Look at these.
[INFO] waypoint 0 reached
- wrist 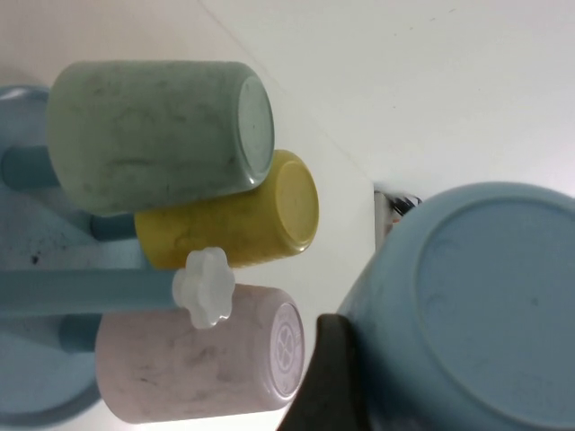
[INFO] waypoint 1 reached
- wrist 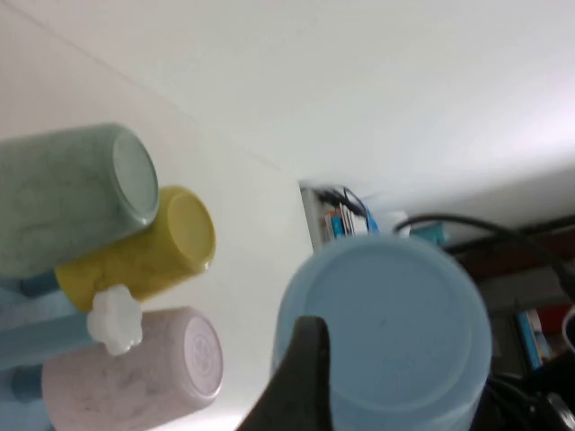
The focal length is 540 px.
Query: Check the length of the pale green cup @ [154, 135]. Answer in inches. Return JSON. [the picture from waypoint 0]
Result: {"value_in": 3.9}
